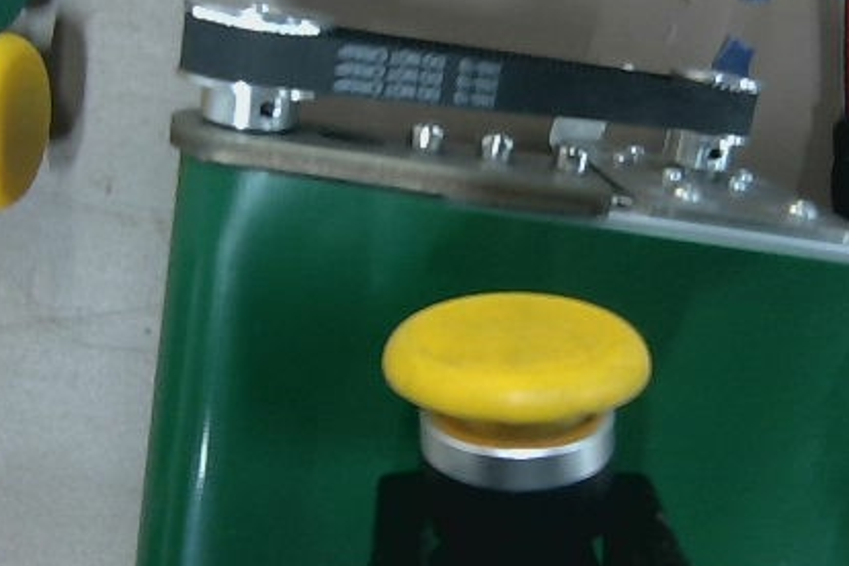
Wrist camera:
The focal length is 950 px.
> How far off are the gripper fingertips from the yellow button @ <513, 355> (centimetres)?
4.0cm
